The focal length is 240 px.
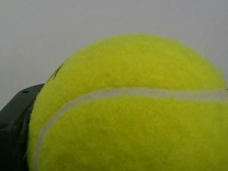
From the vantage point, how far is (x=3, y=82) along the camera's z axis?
140mm

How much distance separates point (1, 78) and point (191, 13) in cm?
16.7

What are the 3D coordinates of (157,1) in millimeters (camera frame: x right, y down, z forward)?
(37, -72, 210)

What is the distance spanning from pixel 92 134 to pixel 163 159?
0.050 feet

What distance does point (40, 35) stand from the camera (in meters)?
0.16

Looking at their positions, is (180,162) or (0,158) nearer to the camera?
(180,162)

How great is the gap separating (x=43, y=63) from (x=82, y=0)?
63 mm

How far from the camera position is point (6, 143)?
0.07 metres

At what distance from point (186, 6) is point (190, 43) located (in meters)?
0.04

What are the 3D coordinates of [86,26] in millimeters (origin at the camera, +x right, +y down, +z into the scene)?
(-21, -43, 176)

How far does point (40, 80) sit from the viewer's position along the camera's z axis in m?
0.15

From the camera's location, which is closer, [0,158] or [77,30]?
[0,158]

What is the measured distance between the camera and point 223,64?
20.5 centimetres

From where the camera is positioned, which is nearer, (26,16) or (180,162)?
(180,162)

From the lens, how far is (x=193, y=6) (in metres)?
0.22

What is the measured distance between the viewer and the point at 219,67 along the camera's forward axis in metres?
0.20

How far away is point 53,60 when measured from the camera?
15.6 centimetres
